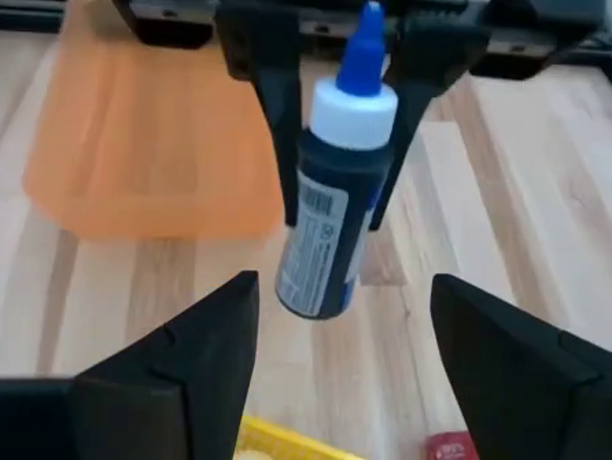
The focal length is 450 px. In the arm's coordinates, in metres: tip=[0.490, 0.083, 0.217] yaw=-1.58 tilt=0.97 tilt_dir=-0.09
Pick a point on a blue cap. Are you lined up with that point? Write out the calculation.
Blue cap: pixel (357, 81)
Going straight down, the gripper lands at: (278, 434)
Gap right in the picture: about 0.004 m
Gap up in the picture: about 0.066 m
Picture right, in the arm's axes = (cos(yaw), sin(yaw)) = (cos(-1.58), sin(-1.58)) = (-0.009, -1.000)
Picture up, in the arm's axes = (-sin(yaw), cos(yaw)) = (1.000, -0.009)
Move = gap right * picture right + gap up * picture up = 0.004 * (-0.009, -1.000) + 0.066 * (1.000, -0.009) = (0.066, -0.005) m
Target = tip + move = (0.490, 0.083) + (0.066, -0.005) = (0.556, 0.078) m
Length of the move = sqrt(0.066^2 + (-0.005)^2) = 0.066 m
Lined up (within 0.02 m)? 0.066 >= 0.02, so no
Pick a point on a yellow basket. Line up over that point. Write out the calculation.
Yellow basket: pixel (266, 438)
Going straight down, the gripper lands at: (278, 434)
Gap right in the picture: about -0.011 m
Gap up in the picture: about -0.010 m
Picture right, in the arm's axes = (cos(yaw), sin(yaw)) = (cos(-1.58), sin(-1.58)) = (-0.009, -1.000)
Picture up, in the arm's axes = (-sin(yaw), cos(yaw)) = (1.000, -0.009)
Move = gap right * picture right + gap up * picture up = -0.011 * (-0.009, -1.000) + (-0.010) * (1.000, -0.009) = (-0.010, 0.011) m
Target = tip + move = (0.490, 0.083) + (-0.010, 0.011) = (0.480, 0.094) m
Length of the move = sqrt((-0.010)^2 + 0.011^2) = 0.015 m
Lined up already (within 0.02 m)? 0.015 < 0.02, so yes
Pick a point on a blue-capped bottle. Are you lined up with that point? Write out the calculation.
Blue-capped bottle: pixel (346, 153)
Going straight down, the gripper lands at: (278, 434)
Gap right in the picture: about 0.004 m
Gap up in the picture: about 0.052 m
Picture right, in the arm's axes = (cos(yaw), sin(yaw)) = (cos(-1.58), sin(-1.58)) = (-0.009, -1.000)
Picture up, in the arm's axes = (-sin(yaw), cos(yaw)) = (1.000, -0.009)
Move = gap right * picture right + gap up * picture up = 0.004 * (-0.009, -1.000) + 0.052 * (1.000, -0.009) = (0.052, -0.004) m
Target = tip + move = (0.490, 0.083) + (0.052, -0.004) = (0.542, 0.079) m
Length of the move = sqrt(0.052^2 + (-0.004)^2) = 0.052 m
Lined up (within 0.02 m)? 0.052 >= 0.02, so no
